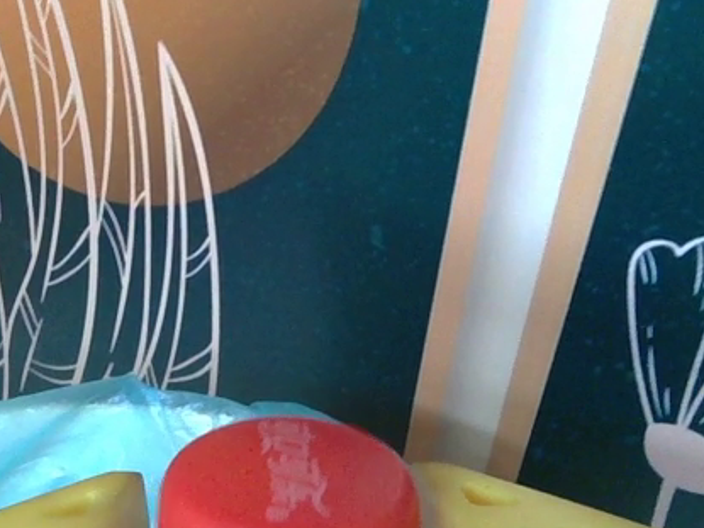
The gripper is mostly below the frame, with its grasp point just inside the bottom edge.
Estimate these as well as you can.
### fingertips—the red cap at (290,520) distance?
That's about 2.6 cm.

